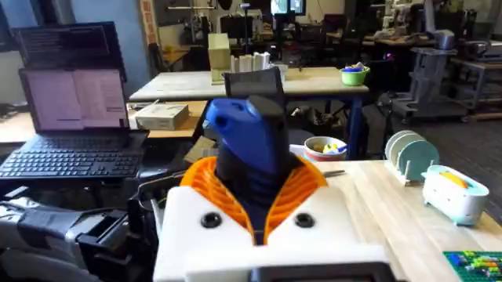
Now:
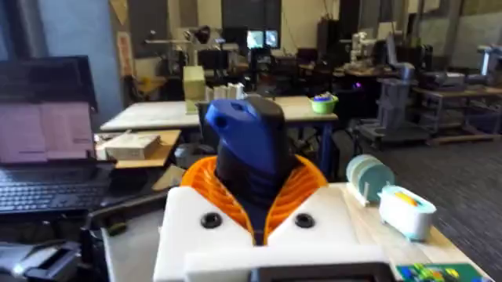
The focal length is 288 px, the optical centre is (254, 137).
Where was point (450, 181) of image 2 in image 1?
[486, 159]
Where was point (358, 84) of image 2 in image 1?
[389, 55]
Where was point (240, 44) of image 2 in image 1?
[263, 10]
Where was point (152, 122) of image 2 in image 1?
[179, 92]
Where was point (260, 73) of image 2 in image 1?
[284, 41]
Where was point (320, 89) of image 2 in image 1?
[348, 59]
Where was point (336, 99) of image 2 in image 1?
[367, 69]
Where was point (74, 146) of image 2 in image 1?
[108, 115]
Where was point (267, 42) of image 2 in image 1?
[292, 8]
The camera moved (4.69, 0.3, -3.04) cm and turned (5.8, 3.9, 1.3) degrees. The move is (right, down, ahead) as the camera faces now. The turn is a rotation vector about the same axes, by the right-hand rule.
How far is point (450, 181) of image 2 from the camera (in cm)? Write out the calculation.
In image 1: (486, 159)
Lens distortion: small
With the camera's turn undone = (486, 159) rotated by (-5.8, -3.9, -1.3) degrees = (458, 182)
Disparity in x = 458 − 450 = 8 px, too small to triangulate
Estimated depth ≈ 247.7 cm
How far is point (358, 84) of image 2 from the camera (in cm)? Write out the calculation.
In image 1: (389, 55)
Lens distortion: small
With the camera's turn undone = (389, 55) rotated by (-5.8, -3.9, -1.3) degrees = (362, 85)
Disparity in x = 362 − 358 = 4 px, too small to triangulate
Estimated depth ≈ 399.3 cm
